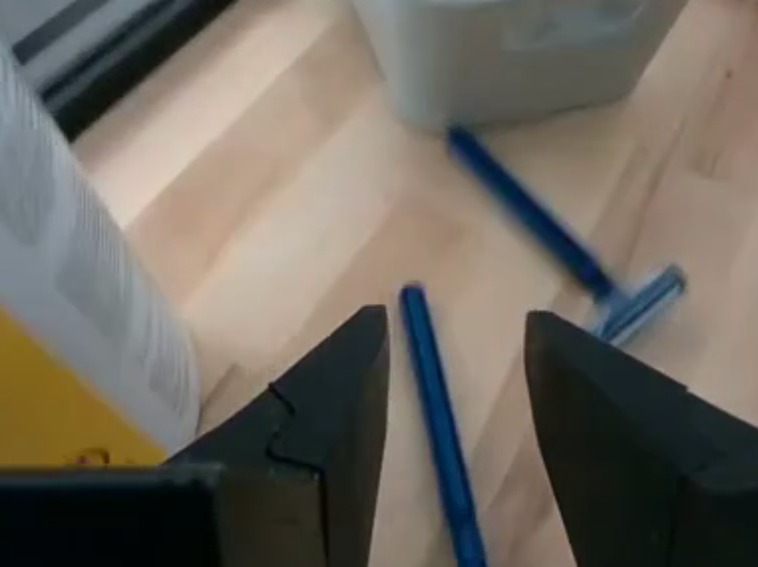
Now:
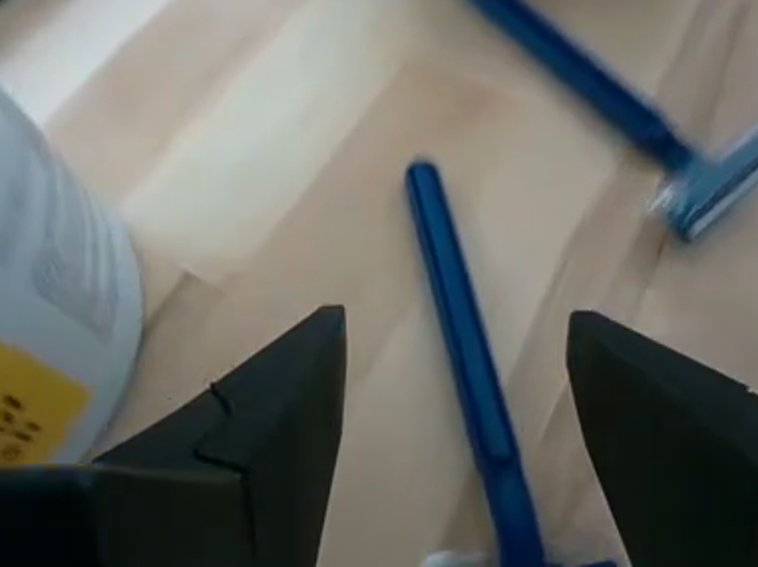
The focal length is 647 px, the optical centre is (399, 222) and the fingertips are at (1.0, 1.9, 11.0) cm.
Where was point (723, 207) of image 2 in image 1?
[632, 330]
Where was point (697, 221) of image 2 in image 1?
[613, 339]
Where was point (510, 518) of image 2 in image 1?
[468, 562]
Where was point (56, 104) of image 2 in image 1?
[132, 218]
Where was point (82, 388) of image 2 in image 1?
[163, 448]
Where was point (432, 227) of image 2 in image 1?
[418, 335]
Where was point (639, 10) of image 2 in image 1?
[582, 163]
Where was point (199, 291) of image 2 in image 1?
[243, 378]
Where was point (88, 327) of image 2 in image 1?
[164, 398]
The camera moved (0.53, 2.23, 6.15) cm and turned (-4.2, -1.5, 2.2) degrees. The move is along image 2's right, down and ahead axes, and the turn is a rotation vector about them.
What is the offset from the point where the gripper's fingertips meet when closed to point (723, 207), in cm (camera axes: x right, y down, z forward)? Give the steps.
In image 1: (632, 330)
Lens distortion: small
Corrected for the turn = (632, 330) rotated by (4.2, 1.5, -2.2) degrees = (652, 273)
Shift in x = 652 − 723 = -71 px
Pixels from centre = 652 − 399 = 253 px
Depth = (focal length × move right − pixels from centre × move ahead) / shift = (647 × 0.53 − 253 × 6.15) / (-71) = (342.91 − 1555.95) / (-71) = -1213.04 / (-71) = 17.1 cm
Right of the camera = (x − centre x) × depth / focal length = (723 − 399) × 17.1 / 647 = 8.6 cm
Down from the camera = (y − centre y) × depth / focal length = (207 − 222) × 17.1 / 647 = -0.4 cm
From the fingertips = (right, down, depth) − fingertips = (8.6, -0.4, 17.1) − (1.0, 1.9, 11.0) = (7.6, -2.3, 6.1) cm
Is that point where the fingertips would close? no
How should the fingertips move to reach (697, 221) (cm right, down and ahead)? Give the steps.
In image 1: (613, 339)
Lens distortion: small
Corrected for the turn = (613, 339) rotated by (4.2, 1.5, -2.2) degrees = (633, 283)
Shift in x = 633 − 697 = -64 px
Pixels from centre = 633 − 399 = 234 px
Depth = (focal length × move right − pixels from centre × move ahead) / shift = (647 × 0.53 − 234 × 6.15) / (-64) = (342.91 − 1439.1) / (-64) = -1096.19 / (-64) = 17.1 cm
Right of the camera = (x − centre x) × depth / focal length = (697 − 399) × 17.1 / 647 = 7.9 cm
Down from the camera = (y − centre y) × depth / focal length = (221 − 222) × 17.1 / 647 = 0.0 cm
From the fingertips = (right, down, depth) − fingertips = (7.9, 0.0, 17.1) − (1.0, 1.9, 11.0) = (6.9, -1.9, 6.1) cm
Is that point where the fingertips would close? no
